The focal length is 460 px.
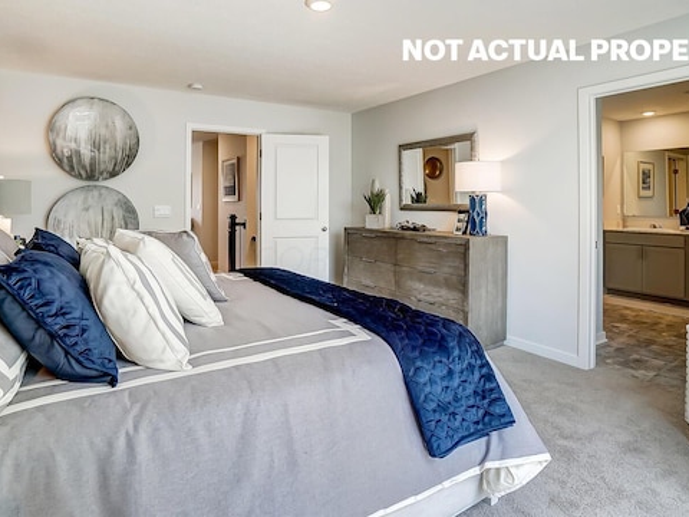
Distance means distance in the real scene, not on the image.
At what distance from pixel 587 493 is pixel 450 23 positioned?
8.89 ft

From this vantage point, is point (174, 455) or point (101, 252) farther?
point (101, 252)

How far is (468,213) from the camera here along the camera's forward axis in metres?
4.16

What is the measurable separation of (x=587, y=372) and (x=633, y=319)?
230 centimetres

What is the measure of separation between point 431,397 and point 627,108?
569 cm

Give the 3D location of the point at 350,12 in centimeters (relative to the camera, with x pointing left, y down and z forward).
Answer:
(-3, -149, 283)

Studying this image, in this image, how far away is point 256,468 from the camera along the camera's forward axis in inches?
47.1

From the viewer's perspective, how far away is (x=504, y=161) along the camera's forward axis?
4.07 meters

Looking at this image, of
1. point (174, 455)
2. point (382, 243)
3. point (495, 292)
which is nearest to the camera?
point (174, 455)

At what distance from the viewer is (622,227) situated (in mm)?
6647

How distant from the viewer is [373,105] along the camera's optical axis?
5.40 metres

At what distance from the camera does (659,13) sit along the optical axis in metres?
2.94

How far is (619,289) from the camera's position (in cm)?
641

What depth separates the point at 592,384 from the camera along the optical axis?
320 centimetres

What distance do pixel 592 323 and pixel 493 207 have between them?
124cm

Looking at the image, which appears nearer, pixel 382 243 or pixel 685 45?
pixel 685 45

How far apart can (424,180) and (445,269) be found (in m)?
1.30

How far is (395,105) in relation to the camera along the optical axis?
17.1 feet

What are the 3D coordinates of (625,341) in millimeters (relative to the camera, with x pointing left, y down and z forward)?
(-2530, 748, 4354)

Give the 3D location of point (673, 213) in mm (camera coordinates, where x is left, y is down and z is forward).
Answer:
(-4252, -584, 6269)

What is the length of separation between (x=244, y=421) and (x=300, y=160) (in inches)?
172

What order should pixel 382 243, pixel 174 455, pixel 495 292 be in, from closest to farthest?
pixel 174 455 < pixel 495 292 < pixel 382 243

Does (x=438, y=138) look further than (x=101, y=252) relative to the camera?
Yes
